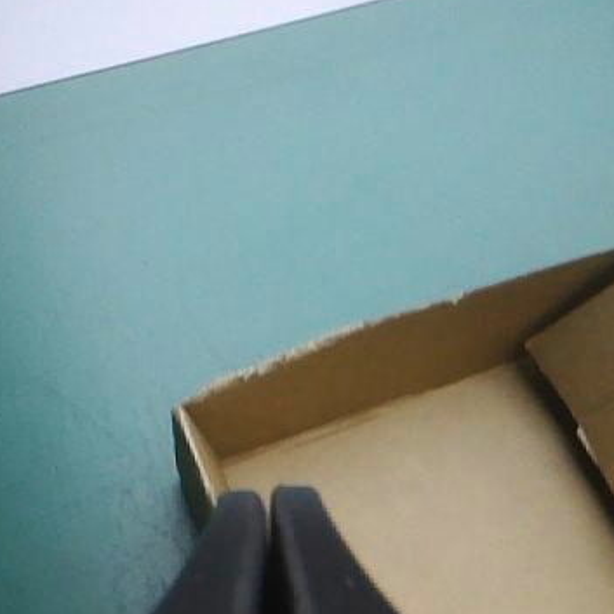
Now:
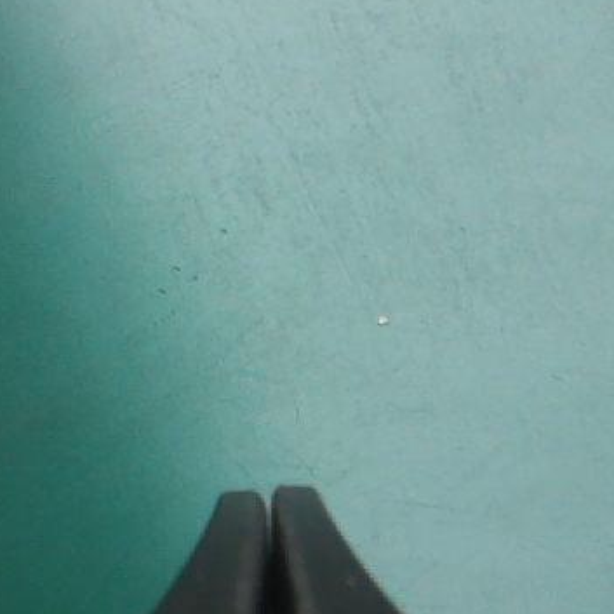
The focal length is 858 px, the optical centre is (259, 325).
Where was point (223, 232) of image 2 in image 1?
out of view
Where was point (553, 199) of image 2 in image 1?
out of view
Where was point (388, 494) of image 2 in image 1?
out of view
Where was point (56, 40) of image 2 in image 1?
out of view
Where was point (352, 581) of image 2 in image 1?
on the gripper
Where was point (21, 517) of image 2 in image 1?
out of view
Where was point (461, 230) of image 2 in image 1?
out of view
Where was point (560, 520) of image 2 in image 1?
out of view
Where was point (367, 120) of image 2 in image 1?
hidden
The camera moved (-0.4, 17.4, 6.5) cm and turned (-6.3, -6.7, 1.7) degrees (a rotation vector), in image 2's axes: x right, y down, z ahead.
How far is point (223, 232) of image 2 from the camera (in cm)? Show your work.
Same point in image 1: out of view, so can't triangulate
Depth ~ 39.5 cm
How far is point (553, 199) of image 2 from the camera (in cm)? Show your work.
Same point in image 1: out of view, so can't triangulate
Depth ~ 39.0 cm
